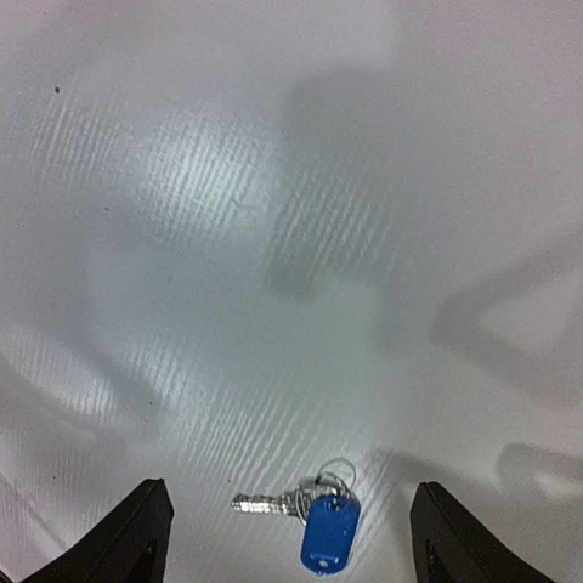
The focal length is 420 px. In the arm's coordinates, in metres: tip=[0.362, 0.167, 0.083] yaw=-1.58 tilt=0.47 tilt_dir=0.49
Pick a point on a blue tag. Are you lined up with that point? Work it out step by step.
Blue tag: at (333, 515)
Going straight down, the gripper lands at: (334, 416)
Error right in the picture ≈ 0.001 m
Error up in the picture ≈ -0.046 m
Picture right, in the arm's axes = (cos(yaw), sin(yaw)) = (cos(-1.58), sin(-1.58)) = (-0.009, -1.000)
Picture up, in the arm's axes = (-sin(yaw), cos(yaw)) = (1.000, -0.009)
Move = error right · picture right + error up · picture up = 0.001 · (-0.009, -1.000) + (-0.046) · (1.000, -0.009) = (-0.046, -0.001) m
Goal = tip + move = (0.362, 0.167) + (-0.046, -0.001) = (0.316, 0.166) m
Distance to move = √((-0.046)² + (-0.001)²) = 0.046 m
Lined up (within 0.02 m)? 0.046 ≥ 0.02, so no
